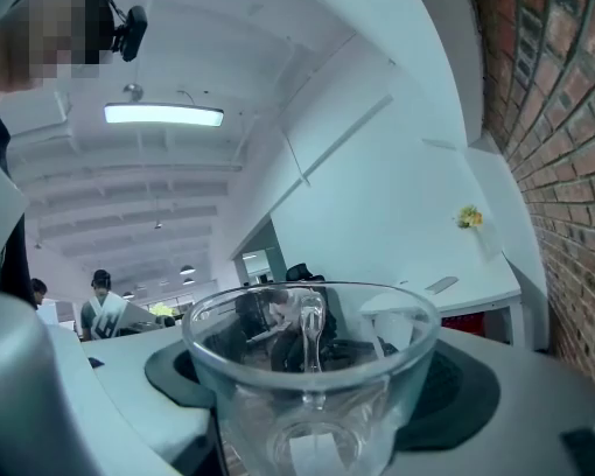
The camera is separated from pixel (173, 243) by 4.63 meters.
From the look of it, pixel (454, 226) is 0.90 meters from the camera.
Measured from the camera, pixel (282, 249) sits behind pixel (387, 200) by 1.30 meters.
